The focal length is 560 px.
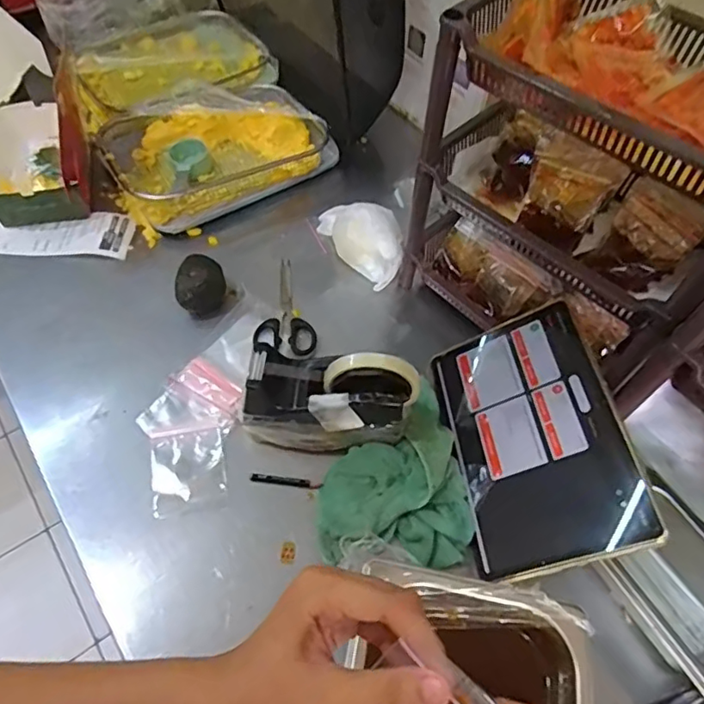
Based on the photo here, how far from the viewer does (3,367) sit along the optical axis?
65.4 cm

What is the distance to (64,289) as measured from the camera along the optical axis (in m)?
0.695

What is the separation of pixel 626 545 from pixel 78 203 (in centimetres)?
73.5

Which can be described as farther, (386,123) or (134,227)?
(386,123)

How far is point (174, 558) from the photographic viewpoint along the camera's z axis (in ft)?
1.743

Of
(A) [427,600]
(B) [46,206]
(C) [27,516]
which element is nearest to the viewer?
(A) [427,600]

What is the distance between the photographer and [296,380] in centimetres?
53.3

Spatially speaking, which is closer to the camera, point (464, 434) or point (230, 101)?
point (464, 434)

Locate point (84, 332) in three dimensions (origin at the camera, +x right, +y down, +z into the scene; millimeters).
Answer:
(-318, -23, 665)

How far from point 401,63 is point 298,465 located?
63.3 centimetres

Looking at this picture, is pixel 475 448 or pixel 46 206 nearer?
pixel 475 448

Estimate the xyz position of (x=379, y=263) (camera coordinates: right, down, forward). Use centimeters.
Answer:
(3.6, -11.6, 73.4)

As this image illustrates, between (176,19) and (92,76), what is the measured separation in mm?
203

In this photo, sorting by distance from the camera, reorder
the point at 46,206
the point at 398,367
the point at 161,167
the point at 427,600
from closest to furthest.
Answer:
1. the point at 427,600
2. the point at 398,367
3. the point at 46,206
4. the point at 161,167

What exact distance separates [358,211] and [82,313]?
14.30 inches

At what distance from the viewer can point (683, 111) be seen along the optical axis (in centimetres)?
44.5

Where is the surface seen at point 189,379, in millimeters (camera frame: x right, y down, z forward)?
(-182, 30, 628)

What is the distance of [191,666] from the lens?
11.82 inches

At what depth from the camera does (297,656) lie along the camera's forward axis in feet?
0.878

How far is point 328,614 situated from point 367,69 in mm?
863

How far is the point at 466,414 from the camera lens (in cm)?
59.7

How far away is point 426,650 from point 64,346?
1.830 ft

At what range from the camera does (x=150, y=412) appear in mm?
605
